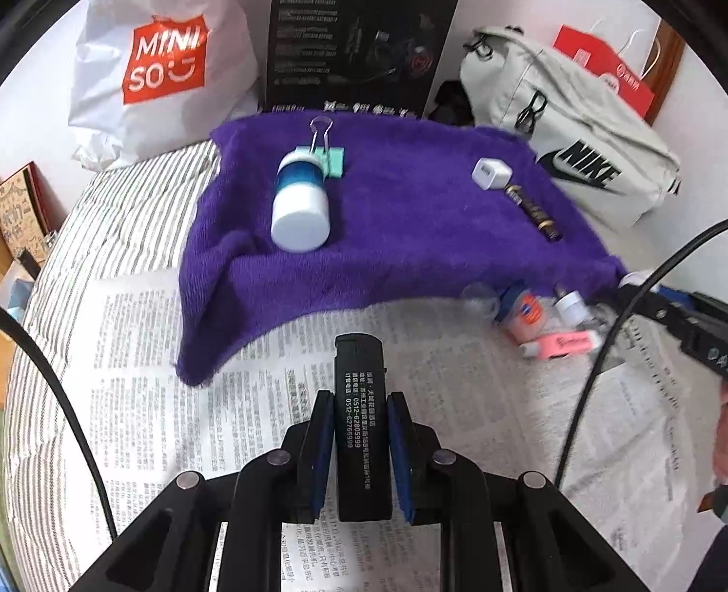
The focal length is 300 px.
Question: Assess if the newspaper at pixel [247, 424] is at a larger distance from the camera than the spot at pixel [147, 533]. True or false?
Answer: True

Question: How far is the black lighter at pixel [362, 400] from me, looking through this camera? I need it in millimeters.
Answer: 112 mm

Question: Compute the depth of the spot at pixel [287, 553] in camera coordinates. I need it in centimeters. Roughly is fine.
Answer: 9 cm

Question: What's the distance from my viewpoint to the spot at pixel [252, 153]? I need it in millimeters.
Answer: 226 mm

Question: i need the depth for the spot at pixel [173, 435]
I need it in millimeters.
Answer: 115 mm

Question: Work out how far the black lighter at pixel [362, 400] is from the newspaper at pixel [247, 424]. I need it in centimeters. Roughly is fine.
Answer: 6 cm

